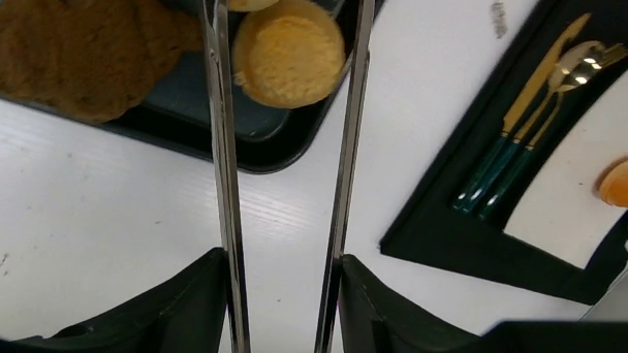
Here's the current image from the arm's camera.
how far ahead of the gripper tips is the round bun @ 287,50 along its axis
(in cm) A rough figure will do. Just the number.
14

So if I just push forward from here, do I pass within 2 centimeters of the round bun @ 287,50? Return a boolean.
true

